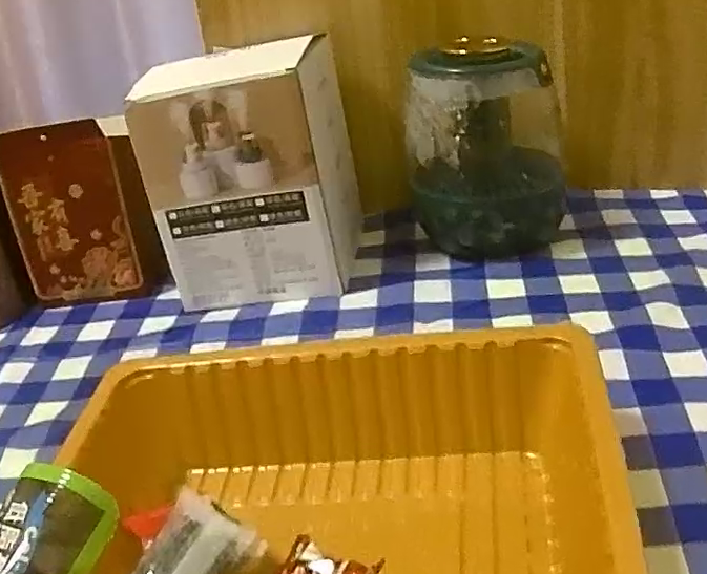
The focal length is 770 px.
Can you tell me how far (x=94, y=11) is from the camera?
1.453 m

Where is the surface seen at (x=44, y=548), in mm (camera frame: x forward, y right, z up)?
(180, -79, -63)

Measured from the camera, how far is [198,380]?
431 millimetres

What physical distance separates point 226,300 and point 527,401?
0.291 m

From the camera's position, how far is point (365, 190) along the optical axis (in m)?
0.711

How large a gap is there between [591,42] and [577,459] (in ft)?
1.424

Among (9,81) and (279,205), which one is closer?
(279,205)

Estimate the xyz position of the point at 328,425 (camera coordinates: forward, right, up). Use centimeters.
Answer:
(42.5, -1.4, -7.5)

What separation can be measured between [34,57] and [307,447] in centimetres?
134.8

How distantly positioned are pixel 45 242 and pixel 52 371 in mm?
125

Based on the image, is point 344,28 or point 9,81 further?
point 9,81

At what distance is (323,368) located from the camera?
41.8 centimetres

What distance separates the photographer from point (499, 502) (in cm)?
38.2

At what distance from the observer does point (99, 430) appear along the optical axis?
0.397 metres

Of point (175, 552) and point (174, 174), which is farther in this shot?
point (174, 174)

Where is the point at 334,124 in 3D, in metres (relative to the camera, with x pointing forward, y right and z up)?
(0.628, -0.016, 0.133)

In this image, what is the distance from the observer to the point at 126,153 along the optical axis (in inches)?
24.28

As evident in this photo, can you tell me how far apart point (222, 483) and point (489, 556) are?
0.162 metres

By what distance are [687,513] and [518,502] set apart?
0.286ft

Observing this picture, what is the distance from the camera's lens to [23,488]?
0.638 feet

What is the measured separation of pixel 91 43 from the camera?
1.485 metres

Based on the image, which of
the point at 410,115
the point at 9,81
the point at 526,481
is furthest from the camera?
the point at 9,81

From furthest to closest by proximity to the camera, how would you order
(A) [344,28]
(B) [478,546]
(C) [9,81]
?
(C) [9,81], (A) [344,28], (B) [478,546]
